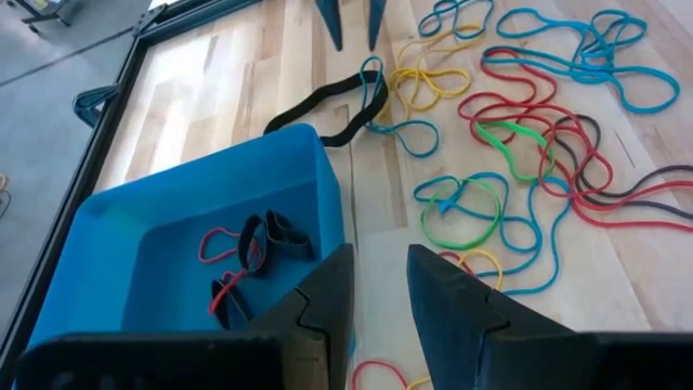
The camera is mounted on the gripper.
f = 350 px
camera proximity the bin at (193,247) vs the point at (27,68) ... the bin at (193,247)
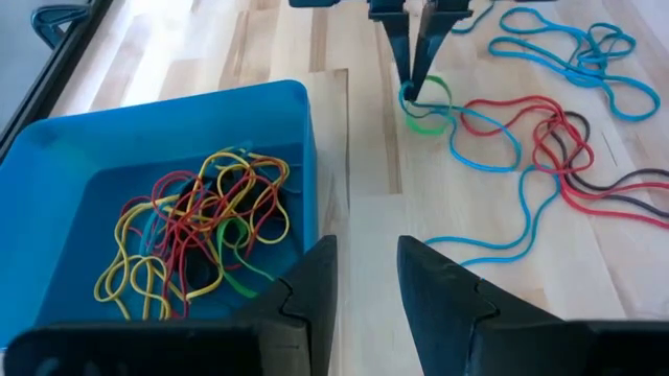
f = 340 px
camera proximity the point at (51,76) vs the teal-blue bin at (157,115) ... the teal-blue bin at (157,115)
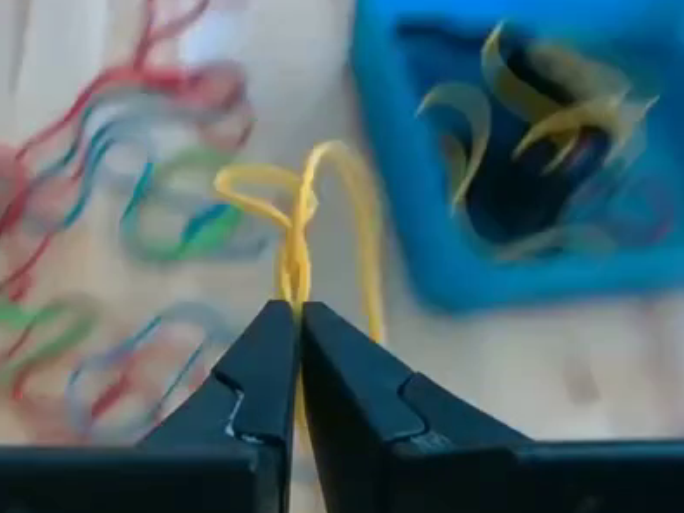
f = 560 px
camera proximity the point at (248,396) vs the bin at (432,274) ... the point at (248,396)
